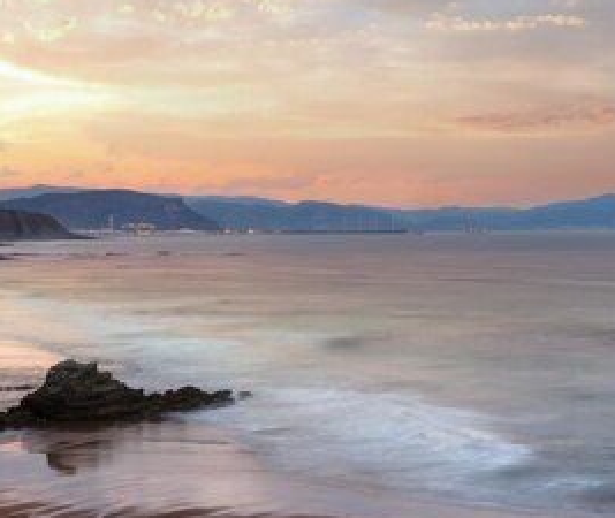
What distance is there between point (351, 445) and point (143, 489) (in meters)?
5.88

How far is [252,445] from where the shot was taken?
18.6 m

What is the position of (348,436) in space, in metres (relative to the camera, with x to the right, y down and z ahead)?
(0.87, 3.70, 20.26)

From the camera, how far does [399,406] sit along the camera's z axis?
24515mm

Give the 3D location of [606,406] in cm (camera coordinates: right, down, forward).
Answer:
(757, 374, 2437)

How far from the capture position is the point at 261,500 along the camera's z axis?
1397cm

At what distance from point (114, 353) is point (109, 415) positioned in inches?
617

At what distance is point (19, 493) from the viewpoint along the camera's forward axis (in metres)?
14.0

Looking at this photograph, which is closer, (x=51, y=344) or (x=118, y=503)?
(x=118, y=503)

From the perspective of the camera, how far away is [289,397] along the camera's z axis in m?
25.3

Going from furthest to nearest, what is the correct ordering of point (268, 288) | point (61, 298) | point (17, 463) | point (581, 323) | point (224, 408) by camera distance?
point (268, 288) → point (61, 298) → point (581, 323) → point (224, 408) → point (17, 463)

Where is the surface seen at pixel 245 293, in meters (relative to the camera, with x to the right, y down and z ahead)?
(-4.48, 2.56, 71.21)

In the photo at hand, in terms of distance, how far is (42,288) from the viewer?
71.9m

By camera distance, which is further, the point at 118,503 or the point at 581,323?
the point at 581,323

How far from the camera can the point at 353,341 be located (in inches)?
1573

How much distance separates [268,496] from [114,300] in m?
49.6

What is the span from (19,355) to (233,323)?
16.8 m

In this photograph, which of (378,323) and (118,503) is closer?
(118,503)

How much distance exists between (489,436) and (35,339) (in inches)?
907

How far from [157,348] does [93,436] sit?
1896cm

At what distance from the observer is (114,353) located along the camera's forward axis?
3535cm

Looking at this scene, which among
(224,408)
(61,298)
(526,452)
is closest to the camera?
(526,452)

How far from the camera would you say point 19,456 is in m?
16.5
